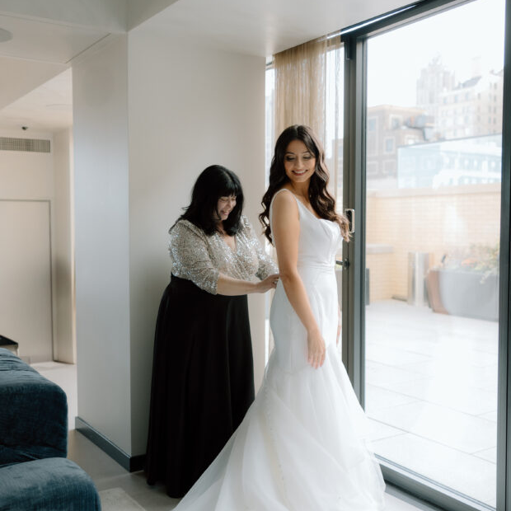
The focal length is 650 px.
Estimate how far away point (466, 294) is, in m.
2.959
